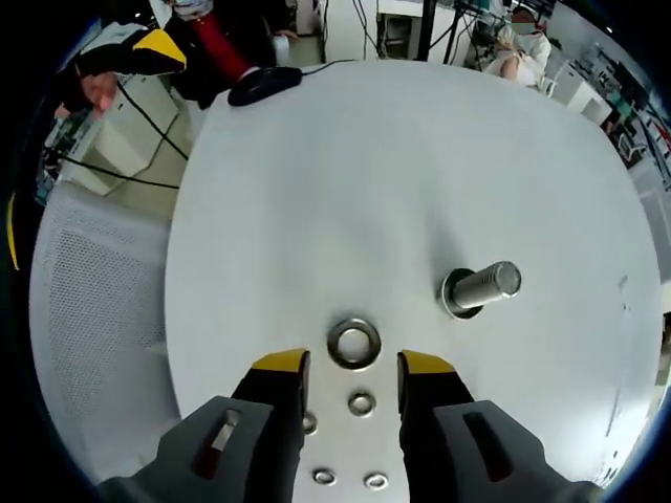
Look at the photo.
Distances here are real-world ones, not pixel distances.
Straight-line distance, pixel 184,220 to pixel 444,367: 244 mm.
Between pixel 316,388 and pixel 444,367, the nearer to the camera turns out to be pixel 444,367.
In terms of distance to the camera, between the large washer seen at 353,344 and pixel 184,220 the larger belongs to pixel 184,220.
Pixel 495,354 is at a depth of 128 mm.
